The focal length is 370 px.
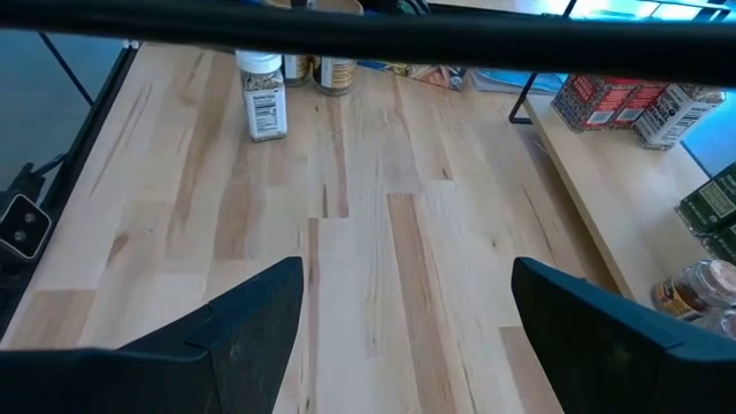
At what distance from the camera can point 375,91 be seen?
0.534 metres

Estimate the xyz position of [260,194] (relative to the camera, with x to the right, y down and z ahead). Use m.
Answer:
(-0.123, -0.016, 0.398)

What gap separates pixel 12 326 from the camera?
28.9cm

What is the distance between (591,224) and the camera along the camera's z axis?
391mm

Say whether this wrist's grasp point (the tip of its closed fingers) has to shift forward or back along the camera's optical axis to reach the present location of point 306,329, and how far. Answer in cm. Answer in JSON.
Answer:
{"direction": "forward", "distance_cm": 21.3}

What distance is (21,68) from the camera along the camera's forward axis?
0.455 meters

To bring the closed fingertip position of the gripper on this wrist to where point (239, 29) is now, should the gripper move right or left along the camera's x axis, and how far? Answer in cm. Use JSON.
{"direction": "left", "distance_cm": 3.3}

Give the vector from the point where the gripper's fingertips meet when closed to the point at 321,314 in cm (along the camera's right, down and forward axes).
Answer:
(-5.9, 7.5, 22.2)

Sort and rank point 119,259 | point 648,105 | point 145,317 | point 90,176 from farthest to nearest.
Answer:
point 648,105
point 90,176
point 119,259
point 145,317

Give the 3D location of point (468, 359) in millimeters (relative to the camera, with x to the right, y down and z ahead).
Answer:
(82, 133, 328)

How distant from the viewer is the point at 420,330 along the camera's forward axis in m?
0.336

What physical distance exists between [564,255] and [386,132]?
0.258 m

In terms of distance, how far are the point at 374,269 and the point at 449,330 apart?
0.295 feet

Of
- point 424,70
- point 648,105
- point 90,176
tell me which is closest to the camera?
point 90,176

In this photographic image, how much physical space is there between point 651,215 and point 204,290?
46.6cm

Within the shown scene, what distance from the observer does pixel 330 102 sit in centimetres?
50.4

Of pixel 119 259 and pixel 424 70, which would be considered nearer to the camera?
pixel 119 259

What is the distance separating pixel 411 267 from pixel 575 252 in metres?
0.194

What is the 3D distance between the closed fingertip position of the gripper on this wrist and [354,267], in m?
0.260

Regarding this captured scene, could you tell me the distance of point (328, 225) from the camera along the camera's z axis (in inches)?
15.25

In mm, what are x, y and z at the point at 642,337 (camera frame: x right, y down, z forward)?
(44, 21, 61)

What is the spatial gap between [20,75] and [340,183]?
416mm

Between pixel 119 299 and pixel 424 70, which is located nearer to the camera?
pixel 119 299

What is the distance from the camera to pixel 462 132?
1.674 feet

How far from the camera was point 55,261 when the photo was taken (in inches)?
12.72

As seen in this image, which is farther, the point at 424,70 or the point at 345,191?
the point at 424,70

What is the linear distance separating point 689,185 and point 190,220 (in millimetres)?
568
